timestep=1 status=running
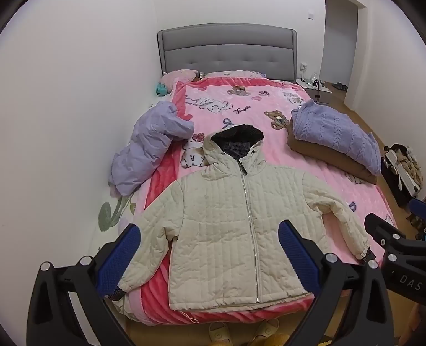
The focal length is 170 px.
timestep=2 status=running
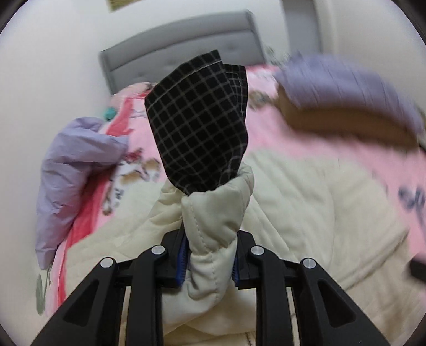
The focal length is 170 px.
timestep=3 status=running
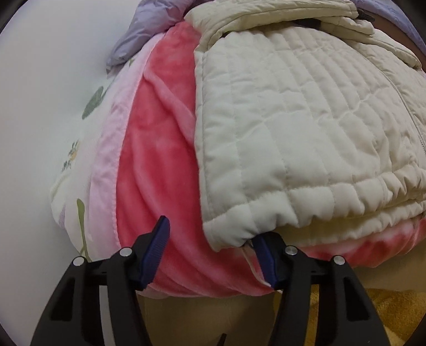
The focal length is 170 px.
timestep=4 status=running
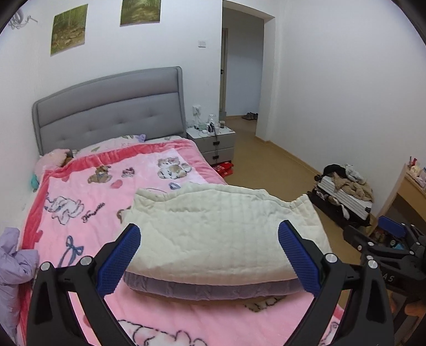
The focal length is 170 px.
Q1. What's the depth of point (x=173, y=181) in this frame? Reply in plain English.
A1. The camera is 91.2 centimetres from point (x=173, y=181).

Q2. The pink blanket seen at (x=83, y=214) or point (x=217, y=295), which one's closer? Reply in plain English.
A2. Point (x=217, y=295), it seems.

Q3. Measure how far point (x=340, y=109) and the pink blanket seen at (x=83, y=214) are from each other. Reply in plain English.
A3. That's roughly 236.2 centimetres.

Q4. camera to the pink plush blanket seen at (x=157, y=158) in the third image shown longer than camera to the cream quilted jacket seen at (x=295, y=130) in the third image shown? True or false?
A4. True.

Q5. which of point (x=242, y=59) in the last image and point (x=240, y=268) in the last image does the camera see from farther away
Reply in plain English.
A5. Looks like point (x=242, y=59) in the last image.

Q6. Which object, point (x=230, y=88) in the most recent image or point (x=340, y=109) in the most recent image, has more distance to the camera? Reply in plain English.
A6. I think point (x=230, y=88) in the most recent image.

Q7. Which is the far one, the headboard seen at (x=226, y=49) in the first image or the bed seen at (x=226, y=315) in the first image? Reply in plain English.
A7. The headboard is more distant.

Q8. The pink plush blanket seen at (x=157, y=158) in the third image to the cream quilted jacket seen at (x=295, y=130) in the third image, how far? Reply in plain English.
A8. approx 11.8 centimetres

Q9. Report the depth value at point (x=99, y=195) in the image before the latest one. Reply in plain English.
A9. Point (x=99, y=195) in the image before the latest one sits about 15.7 centimetres away.

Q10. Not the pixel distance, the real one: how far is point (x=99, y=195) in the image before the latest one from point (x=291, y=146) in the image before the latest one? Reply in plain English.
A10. About 18.7 centimetres apart.

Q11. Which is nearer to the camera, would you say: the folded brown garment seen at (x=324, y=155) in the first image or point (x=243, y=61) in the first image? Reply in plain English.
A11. Pretty sure it's the folded brown garment seen at (x=324, y=155) in the first image.

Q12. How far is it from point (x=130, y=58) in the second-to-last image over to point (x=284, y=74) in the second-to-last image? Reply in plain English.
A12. Straight line: 41.0 centimetres.

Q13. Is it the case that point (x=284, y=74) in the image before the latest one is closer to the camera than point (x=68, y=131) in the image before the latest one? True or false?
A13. True.

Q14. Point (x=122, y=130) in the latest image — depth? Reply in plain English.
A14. 133.5 centimetres or so.

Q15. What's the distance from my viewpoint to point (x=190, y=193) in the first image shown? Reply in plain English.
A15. Maybe 58.7 centimetres.

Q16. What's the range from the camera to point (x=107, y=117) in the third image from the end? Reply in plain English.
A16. Depth: 115.2 centimetres.

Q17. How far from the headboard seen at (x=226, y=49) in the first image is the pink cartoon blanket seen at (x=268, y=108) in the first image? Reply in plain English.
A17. My estimate is 100.3 centimetres.

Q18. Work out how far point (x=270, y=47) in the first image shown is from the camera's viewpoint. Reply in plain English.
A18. Looks like 145.0 centimetres.

